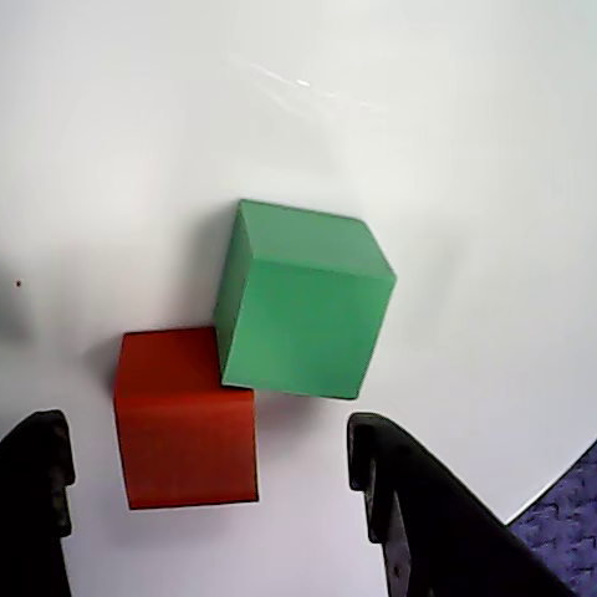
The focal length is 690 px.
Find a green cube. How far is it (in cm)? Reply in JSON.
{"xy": [307, 280], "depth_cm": 9.3}
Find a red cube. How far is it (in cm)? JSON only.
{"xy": [183, 425], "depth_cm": 10.1}
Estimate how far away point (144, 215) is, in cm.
10.9
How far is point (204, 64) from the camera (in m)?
0.099
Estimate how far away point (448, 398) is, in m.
0.128
